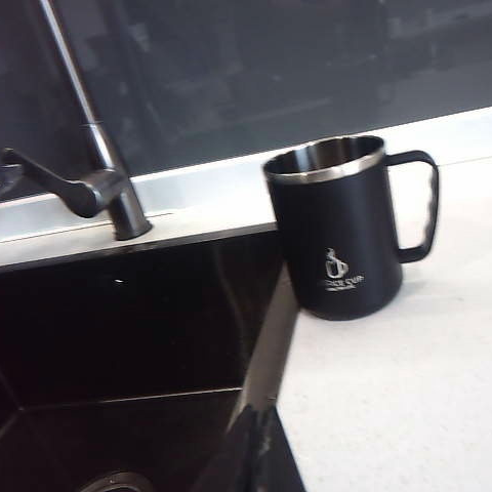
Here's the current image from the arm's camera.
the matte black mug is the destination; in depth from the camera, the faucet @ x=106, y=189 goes closer
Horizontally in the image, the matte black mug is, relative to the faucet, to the right.
